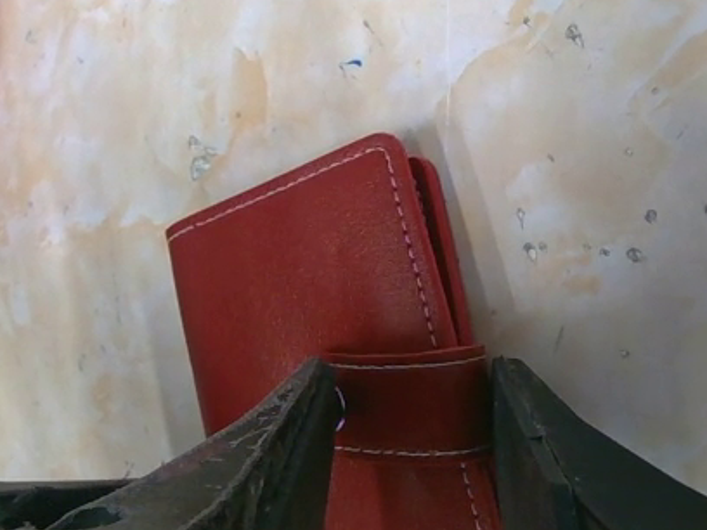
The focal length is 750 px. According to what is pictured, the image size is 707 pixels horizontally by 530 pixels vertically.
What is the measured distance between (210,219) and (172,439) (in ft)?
0.26

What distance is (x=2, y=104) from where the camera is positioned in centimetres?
27.6

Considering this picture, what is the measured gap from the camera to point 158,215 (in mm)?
223

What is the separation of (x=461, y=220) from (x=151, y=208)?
106mm

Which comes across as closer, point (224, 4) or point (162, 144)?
point (224, 4)

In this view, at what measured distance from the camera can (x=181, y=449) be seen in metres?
0.22

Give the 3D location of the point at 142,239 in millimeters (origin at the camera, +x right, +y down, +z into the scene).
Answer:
(-61, -7, 229)

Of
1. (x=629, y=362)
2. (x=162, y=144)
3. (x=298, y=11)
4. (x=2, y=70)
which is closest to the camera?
(x=629, y=362)

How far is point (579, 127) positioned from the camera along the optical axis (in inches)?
5.44

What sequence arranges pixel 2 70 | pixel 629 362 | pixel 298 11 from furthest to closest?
pixel 2 70
pixel 298 11
pixel 629 362

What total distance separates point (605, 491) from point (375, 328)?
0.08 metres

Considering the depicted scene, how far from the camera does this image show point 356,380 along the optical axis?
148 mm

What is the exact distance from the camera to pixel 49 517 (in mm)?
182

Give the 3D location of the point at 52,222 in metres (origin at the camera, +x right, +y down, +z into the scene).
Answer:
(-0.098, -0.014, 0.260)

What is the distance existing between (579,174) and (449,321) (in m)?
0.04

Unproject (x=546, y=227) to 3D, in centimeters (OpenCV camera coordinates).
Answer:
(3.8, -0.7, 14.4)

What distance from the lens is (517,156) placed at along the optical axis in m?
0.15

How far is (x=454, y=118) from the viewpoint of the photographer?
0.512 feet

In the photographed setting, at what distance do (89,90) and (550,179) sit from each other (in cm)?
15.9

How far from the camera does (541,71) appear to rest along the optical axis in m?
0.14

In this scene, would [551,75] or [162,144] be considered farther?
[162,144]

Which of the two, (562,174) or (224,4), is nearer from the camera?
(562,174)

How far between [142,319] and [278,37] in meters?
0.10
